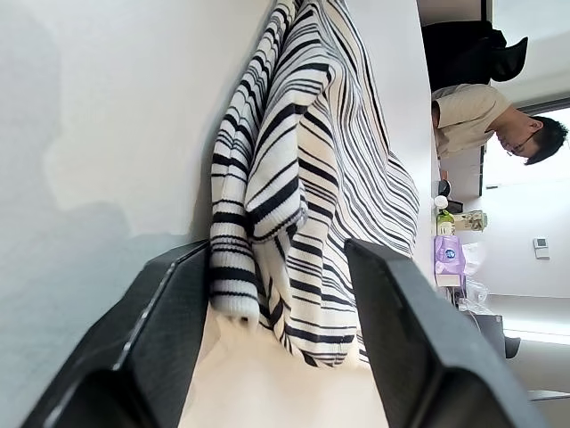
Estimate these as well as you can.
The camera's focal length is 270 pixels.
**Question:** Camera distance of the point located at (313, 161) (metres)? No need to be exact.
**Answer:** Approximately 0.12 metres.

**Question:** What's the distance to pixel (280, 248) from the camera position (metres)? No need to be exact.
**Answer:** Approximately 0.10 metres.

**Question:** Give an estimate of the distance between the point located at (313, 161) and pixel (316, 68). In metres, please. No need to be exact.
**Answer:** Approximately 0.04 metres.

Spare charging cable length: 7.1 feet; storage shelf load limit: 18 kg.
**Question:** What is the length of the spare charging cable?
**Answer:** The spare charging cable is 7.1 feet long.

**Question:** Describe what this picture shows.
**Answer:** A black two-fingered gripper is positioned over a crumpled black-and-white striped cloth on a pale table, with a person wearing glasses and some household items in the background.

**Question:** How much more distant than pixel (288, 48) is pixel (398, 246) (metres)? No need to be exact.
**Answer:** Approximately 0.14 metres.

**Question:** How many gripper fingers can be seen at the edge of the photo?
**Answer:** Two fingers.

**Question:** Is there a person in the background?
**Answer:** Yes, there is.

